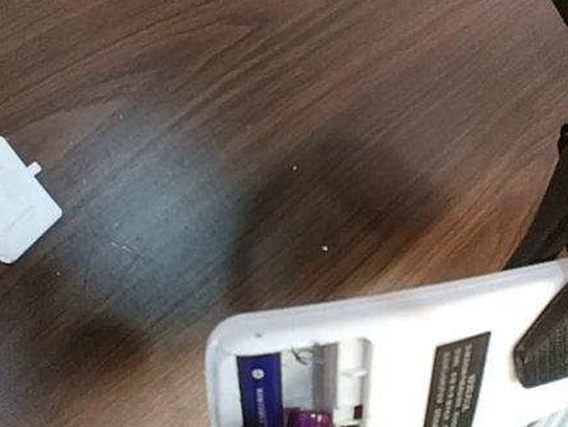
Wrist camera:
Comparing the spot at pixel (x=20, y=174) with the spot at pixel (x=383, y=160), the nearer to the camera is the spot at pixel (x=20, y=174).
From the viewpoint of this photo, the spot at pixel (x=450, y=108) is 10 inches away.
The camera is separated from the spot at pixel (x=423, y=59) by 10 inches.
